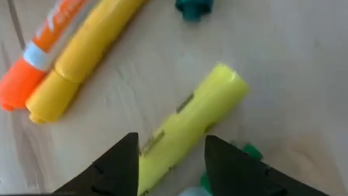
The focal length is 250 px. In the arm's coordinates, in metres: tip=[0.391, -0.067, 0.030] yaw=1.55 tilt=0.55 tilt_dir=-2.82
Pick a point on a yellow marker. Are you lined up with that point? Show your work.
Yellow marker: at (188, 124)
Going straight down, the gripper lands at: (176, 145)
Gap right in the picture: about 0.006 m
Gap up in the picture: about 0.009 m
Picture right, in the arm's axes = (cos(yaw), sin(yaw)) = (cos(1.55), sin(1.55)) = (0.021, 1.000)
Picture up, in the arm's axes = (-sin(yaw), cos(yaw)) = (-1.000, 0.021)
Move = gap right * picture right + gap up * picture up = 0.006 * (0.021, 1.000) + 0.009 * (-1.000, 0.021) = (-0.009, 0.006) m
New position = tip + move = (0.391, -0.067) + (-0.009, 0.006) = (0.382, -0.061) m
Distance to move = sqrt((-0.009)^2 + 0.006^2) = 0.011 m
Lined up (within 0.02 m)? 0.011 < 0.02, so yes
